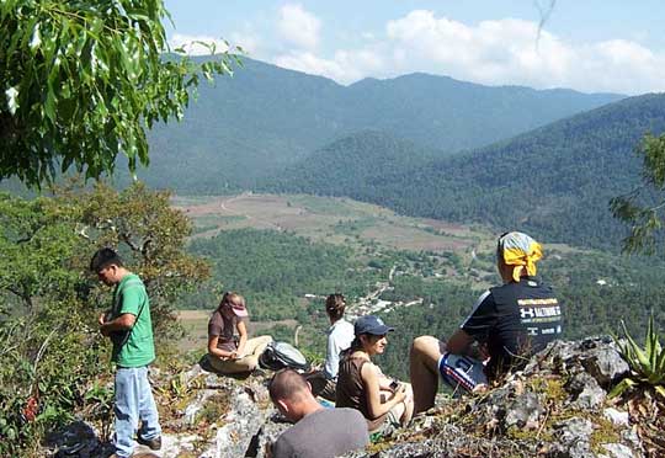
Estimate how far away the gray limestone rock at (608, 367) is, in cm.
304.5
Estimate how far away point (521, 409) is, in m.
2.78
